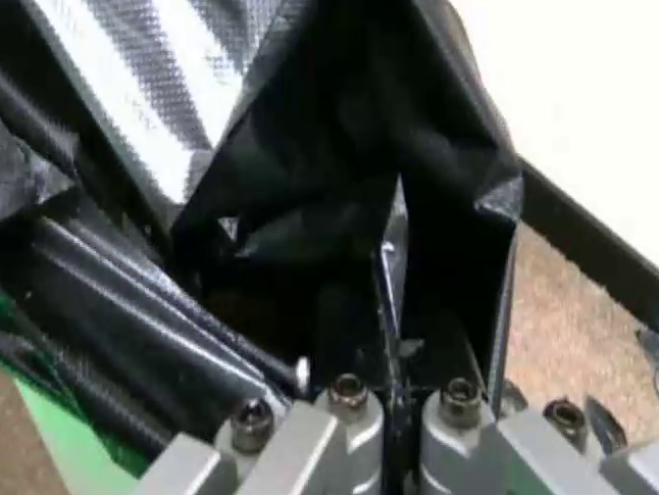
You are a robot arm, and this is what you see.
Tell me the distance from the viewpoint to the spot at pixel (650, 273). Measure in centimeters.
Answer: 57.0 centimeters
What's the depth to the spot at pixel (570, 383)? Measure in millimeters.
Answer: 518 millimeters
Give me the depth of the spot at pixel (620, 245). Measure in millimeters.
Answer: 576 millimeters
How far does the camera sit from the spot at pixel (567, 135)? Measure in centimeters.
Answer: 54.5 centimeters
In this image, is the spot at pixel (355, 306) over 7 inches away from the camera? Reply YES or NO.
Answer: NO
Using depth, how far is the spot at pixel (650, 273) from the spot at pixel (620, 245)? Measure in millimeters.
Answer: 41 millimeters
